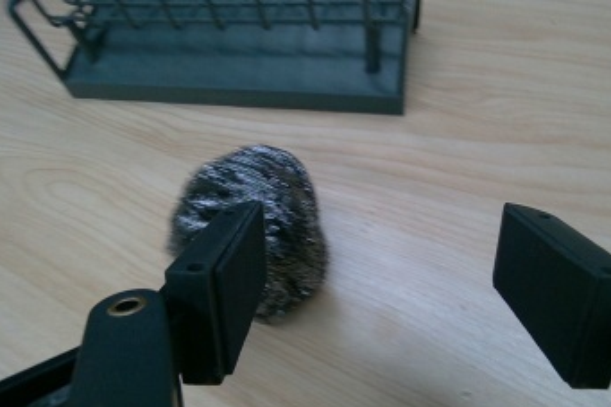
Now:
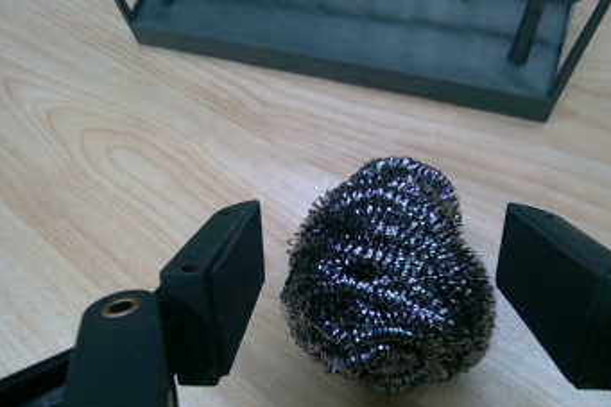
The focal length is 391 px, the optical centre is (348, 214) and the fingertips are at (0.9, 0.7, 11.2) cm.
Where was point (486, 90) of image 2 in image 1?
[352, 96]
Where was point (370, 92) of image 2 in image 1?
[264, 111]
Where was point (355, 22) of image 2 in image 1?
[247, 58]
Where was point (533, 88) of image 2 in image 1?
[387, 90]
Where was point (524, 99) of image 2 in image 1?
[382, 99]
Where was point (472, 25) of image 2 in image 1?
[338, 49]
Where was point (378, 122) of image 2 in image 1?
[273, 133]
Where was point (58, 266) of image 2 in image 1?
[5, 279]
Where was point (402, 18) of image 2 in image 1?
[284, 51]
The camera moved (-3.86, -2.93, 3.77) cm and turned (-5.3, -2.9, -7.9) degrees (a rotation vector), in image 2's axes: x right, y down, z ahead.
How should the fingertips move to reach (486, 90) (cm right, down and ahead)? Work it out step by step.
Match in image 1: (352, 96)
Lens distortion: small
Corrected for the turn = (352, 96) rotated by (5.3, 2.9, 7.9) degrees = (392, 58)
Disparity in x = 392 - 486 = -94 px
Pixels from centre = 392 - 348 = 44 px
Depth = (focal length * move right - pixels from centre * move ahead) / disparity = (391 * (-3.86) - 44 * 3.77) / (-94) = (-1509.26 - 165.88) / (-94) = -1675.14 / (-94) = 17.8 cm
Right of the camera = (x - centre x) * depth / focal length = (486 - 348) * 17.8 / 391 = 6.3 cm
Down from the camera = (y - centre y) * depth / focal length = (90 - 214) * 17.8 / 391 = -5.6 cm
From the fingertips = (right, down, depth) - fingertips = (6.3, -5.6, 17.8) - (0.9, 0.7, 11.2) = (5.4, -6.3, 6.6) cm
Is that point where the fingertips would close? no
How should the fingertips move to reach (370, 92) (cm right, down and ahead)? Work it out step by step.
Match in image 1: (264, 111)
Lens distortion: small
Corrected for the turn = (264, 111) rotated by (5.3, 2.9, 7.9) degrees = (300, 63)
Disparity in x = 300 - 370 = -70 px
Pixels from centre = 300 - 348 = -48 px
Depth = (focal length * move right - pixels from centre * move ahead) / disparity = (391 * (-3.86) - (-48) * 3.77) / (-70) = (-1509.26 - (-180.96)) / (-70) = -1328.3 / (-70) = 19.0 cm
Right of the camera = (x - centre x) * depth / focal length = (370 - 348) * 19.0 / 391 = 1.1 cm
Down from the camera = (y - centre y) * depth / focal length = (92 - 214) * 19.0 / 391 = -5.9 cm
From the fingertips = (right, down, depth) - fingertips = (1.1, -5.9, 19.0) - (0.9, 0.7, 11.2) = (0.2, -6.6, 7.8) cm
Is that point where the fingertips would close? no
